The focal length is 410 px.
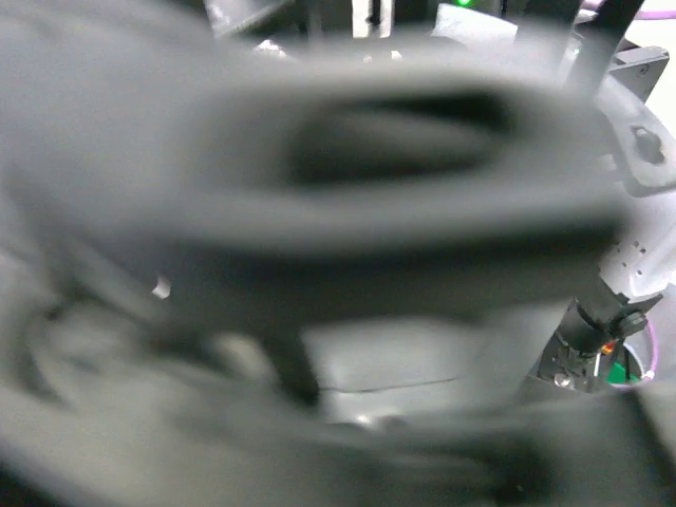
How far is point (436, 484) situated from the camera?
0.034 m

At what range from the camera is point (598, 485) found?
0.095 ft

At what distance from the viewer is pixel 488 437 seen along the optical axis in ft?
0.101

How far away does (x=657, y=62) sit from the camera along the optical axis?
21.4 centimetres

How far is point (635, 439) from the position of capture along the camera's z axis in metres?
0.031

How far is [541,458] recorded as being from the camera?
0.099 feet

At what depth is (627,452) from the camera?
3.0cm

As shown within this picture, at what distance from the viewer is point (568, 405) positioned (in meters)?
0.034
